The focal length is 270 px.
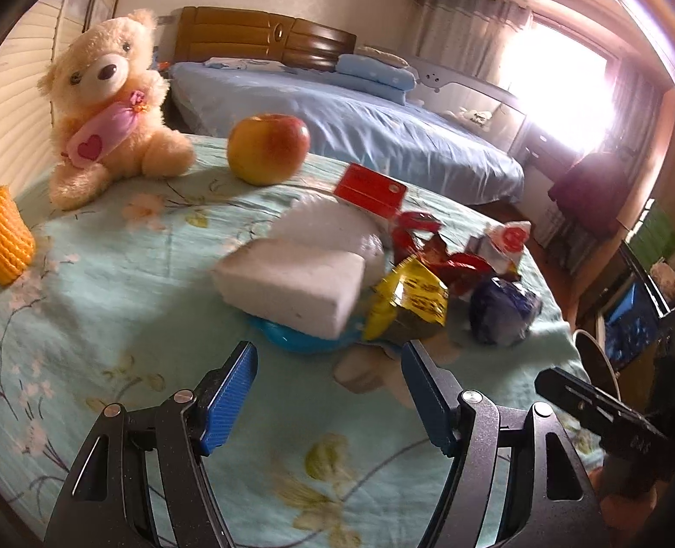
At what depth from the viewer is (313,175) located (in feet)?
1.073

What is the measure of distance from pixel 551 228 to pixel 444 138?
194.7 cm

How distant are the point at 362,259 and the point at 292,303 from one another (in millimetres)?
52

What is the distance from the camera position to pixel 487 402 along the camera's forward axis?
0.069 meters

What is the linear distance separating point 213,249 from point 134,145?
0.567 feet

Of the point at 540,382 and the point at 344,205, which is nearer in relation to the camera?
the point at 540,382

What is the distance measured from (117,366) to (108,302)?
0.166 ft

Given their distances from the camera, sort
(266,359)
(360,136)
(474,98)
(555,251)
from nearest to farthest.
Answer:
(266,359) → (360,136) → (474,98) → (555,251)

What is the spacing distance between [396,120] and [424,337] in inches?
23.74

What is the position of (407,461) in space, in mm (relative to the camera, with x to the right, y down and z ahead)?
(41, 108, 122)

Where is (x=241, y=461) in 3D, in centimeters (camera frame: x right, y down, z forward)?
(-4.7, 9.3, 10.2)

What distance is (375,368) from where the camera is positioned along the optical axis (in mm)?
164

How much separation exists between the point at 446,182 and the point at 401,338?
2.392ft

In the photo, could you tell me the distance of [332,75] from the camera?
1.421 meters

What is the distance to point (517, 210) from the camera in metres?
2.214

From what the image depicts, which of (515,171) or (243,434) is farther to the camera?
(515,171)

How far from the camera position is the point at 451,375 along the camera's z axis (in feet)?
0.290

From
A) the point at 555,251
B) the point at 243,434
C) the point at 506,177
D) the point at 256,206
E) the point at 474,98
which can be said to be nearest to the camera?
the point at 243,434

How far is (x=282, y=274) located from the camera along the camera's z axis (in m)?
0.141

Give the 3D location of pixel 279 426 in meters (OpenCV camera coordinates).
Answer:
(-0.030, 0.081, 0.122)

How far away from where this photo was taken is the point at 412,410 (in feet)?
0.484

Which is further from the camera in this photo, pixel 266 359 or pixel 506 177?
pixel 506 177

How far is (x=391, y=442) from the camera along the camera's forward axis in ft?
0.426
